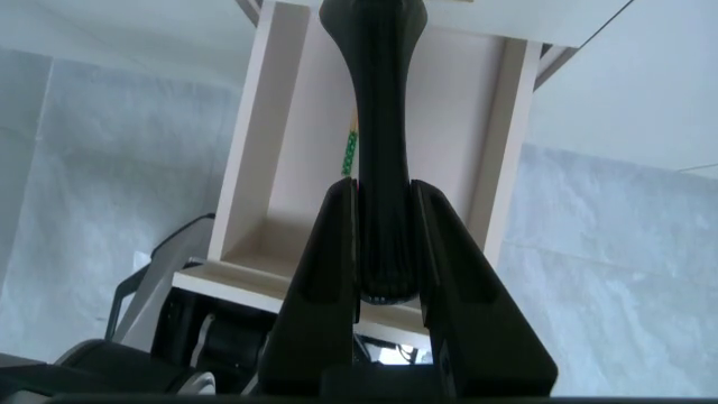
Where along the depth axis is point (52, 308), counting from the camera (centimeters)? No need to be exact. 110
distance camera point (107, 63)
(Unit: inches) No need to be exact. 33
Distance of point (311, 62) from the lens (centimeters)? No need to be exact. 59
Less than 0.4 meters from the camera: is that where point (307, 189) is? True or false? false
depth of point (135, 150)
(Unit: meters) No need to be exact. 1.06
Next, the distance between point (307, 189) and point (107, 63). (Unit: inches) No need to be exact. 24
